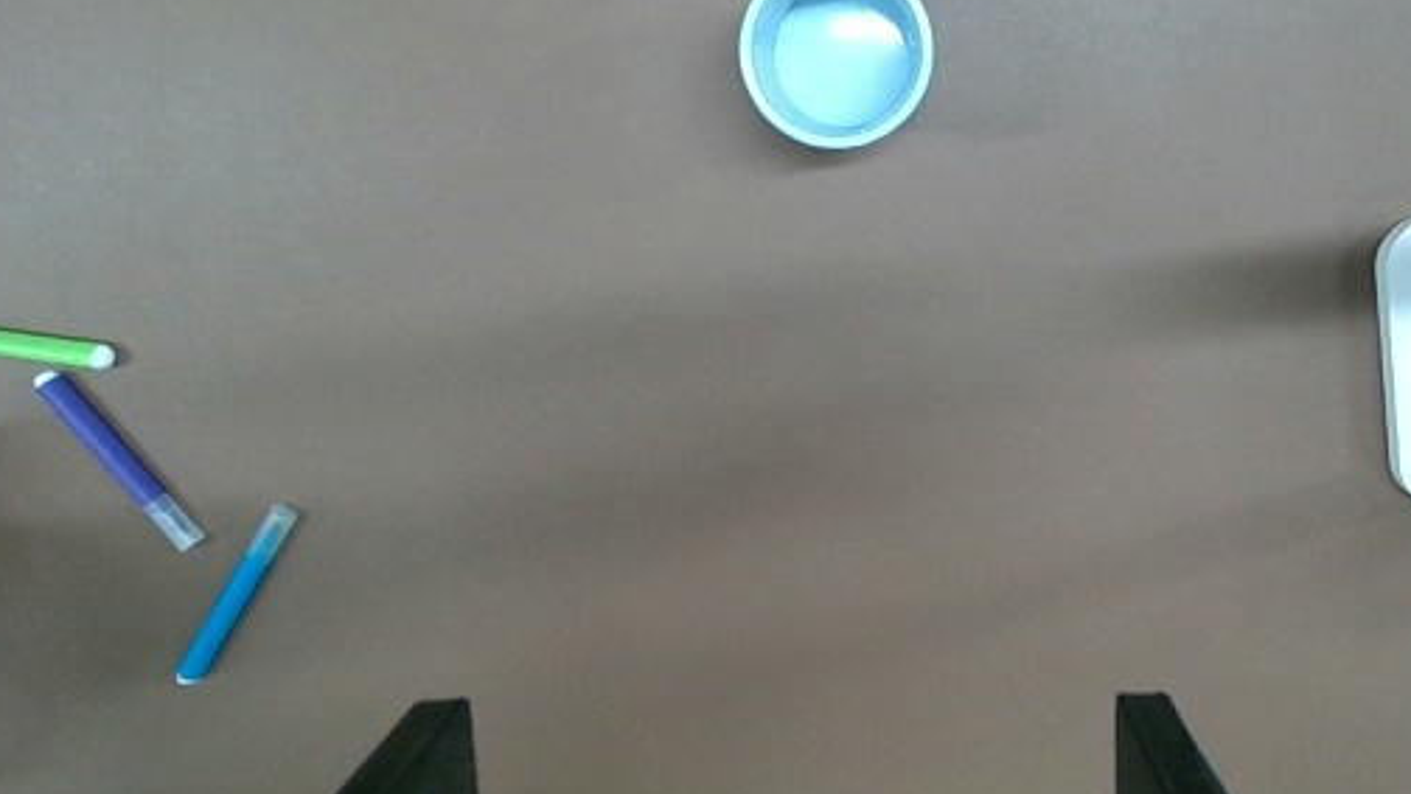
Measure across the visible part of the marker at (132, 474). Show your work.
True size ≈ 13.0 cm
Opposite edges: (44, 374), (193, 542)
Size in the image = √((193 − 44)² + (542 − 374)²) = 225 px
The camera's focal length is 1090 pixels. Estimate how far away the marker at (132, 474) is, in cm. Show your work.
Distance = focal length × true size / size in the image = 1090 × 13.0 / 225 = 63.0 cm
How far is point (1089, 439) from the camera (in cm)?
63.1
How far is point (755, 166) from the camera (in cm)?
61.0
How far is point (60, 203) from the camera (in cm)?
62.6
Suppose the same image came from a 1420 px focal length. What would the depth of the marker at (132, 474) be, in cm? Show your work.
Distance = focal length × true size / size in the image = 1420 × 13.0 / 225 = 82.0 cm
